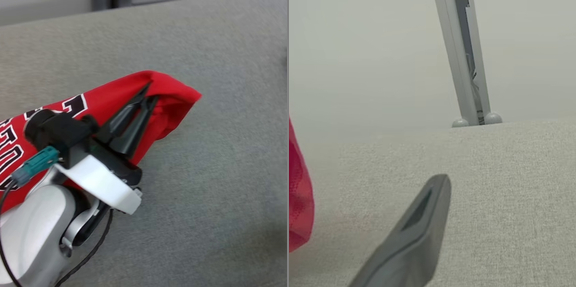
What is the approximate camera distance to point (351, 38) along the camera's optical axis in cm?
73.4

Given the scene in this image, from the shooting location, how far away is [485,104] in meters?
0.763

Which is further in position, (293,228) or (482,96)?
(482,96)

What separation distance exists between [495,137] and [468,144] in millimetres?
36

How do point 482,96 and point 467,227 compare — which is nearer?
point 467,227

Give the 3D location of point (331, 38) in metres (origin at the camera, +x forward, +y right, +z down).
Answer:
(0.742, -0.194, -0.209)

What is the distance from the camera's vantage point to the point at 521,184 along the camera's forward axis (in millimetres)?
314

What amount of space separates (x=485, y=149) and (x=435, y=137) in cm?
8.1

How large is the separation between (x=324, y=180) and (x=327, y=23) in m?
0.433

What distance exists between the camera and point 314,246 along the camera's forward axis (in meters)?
0.307

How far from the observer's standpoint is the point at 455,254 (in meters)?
0.258

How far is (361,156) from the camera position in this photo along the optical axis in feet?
1.456

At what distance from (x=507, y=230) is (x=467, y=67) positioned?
0.517 meters

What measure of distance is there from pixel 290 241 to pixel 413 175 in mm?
146

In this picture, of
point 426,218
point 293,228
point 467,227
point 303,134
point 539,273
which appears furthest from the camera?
point 303,134

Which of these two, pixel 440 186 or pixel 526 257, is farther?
pixel 526 257

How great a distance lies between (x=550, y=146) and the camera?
14.51 inches

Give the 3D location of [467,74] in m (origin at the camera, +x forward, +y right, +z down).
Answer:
(0.732, 0.074, -0.149)

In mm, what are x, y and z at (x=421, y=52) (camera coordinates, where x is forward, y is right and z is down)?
(721, -21, -186)

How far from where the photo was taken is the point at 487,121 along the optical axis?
0.784m

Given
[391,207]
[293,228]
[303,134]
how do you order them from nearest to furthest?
1. [293,228]
2. [391,207]
3. [303,134]

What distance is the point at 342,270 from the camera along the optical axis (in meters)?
0.274

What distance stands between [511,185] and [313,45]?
0.587m
